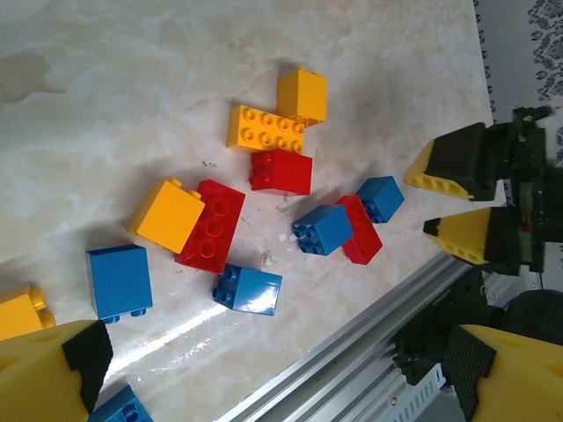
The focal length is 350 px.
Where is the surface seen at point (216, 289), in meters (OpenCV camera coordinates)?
(-0.045, 0.058, 0.266)

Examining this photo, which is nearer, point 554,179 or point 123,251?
point 123,251

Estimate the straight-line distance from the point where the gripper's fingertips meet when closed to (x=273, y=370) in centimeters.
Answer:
23.8

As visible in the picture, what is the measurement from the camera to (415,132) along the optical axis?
1.397ft

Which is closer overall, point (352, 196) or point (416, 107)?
point (352, 196)

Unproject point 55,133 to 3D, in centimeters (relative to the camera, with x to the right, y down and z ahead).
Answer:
(-13.8, -5.1, 21.5)

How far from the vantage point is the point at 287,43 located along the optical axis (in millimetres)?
316

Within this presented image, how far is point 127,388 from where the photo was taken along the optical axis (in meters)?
0.237

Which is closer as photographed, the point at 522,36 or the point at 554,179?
the point at 554,179

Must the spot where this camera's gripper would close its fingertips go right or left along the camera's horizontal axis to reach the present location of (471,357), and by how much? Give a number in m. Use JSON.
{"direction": "right", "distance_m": 0.047}

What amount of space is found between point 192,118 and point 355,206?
170 mm

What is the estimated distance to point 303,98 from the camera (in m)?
0.288

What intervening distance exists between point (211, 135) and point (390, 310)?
283 millimetres

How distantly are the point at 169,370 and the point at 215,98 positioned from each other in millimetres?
212

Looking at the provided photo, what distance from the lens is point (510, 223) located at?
256mm

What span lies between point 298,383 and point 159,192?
22.5cm

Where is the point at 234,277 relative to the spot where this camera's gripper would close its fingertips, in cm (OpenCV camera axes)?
(-3.1, 1.2, 16.1)

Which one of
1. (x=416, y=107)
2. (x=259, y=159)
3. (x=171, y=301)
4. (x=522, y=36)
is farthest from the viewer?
(x=522, y=36)

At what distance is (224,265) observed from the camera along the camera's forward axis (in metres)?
0.256

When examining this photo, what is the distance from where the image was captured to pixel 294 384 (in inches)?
12.70

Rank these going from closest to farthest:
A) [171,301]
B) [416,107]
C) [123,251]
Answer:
[123,251] < [171,301] < [416,107]

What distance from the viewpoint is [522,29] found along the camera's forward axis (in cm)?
54.0

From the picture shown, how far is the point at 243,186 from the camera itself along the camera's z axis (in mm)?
290

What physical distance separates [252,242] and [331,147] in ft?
0.422

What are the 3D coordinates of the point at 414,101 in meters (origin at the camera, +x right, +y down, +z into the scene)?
(0.172, -0.139, 0.425)

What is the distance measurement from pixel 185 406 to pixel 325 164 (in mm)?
243

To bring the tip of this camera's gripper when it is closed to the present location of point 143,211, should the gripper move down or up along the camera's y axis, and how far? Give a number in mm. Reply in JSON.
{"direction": "up", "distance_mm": 36}
